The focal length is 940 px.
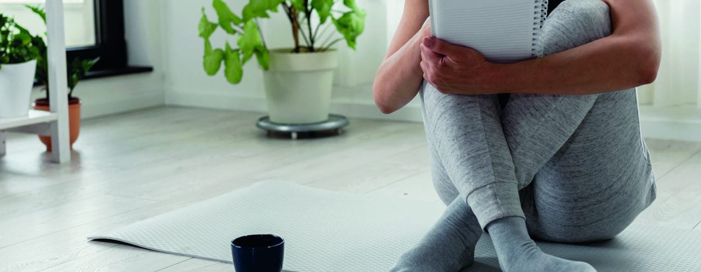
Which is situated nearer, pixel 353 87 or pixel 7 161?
pixel 7 161

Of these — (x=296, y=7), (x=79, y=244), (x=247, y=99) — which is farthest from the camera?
(x=247, y=99)

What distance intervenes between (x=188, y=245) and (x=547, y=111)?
0.69 m

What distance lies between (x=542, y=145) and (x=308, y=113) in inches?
67.2

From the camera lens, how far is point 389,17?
10.4 feet

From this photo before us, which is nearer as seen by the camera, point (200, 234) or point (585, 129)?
point (585, 129)

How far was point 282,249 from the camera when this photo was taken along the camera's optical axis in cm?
126

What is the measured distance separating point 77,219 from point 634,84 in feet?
3.73

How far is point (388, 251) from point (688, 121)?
1586 mm

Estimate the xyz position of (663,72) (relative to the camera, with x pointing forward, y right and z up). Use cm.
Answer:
(275, 91, 19)

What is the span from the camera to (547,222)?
147 centimetres

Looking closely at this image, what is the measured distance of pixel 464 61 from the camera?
1.24 metres

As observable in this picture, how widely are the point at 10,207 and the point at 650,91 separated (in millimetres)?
1843

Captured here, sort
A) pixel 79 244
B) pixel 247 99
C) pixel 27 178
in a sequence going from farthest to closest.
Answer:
1. pixel 247 99
2. pixel 27 178
3. pixel 79 244

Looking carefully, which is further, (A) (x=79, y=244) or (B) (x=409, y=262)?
(A) (x=79, y=244)

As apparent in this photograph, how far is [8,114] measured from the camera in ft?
8.01

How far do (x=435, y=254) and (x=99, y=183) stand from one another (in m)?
1.15

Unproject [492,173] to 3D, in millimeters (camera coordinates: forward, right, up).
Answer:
(1248, 188, -50)

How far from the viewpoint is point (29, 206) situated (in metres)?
2.01

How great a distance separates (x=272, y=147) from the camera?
2.79 meters

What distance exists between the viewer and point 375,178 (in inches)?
89.8

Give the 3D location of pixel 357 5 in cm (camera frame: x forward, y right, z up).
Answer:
(322, 2, 45)

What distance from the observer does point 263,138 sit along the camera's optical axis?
9.74 ft
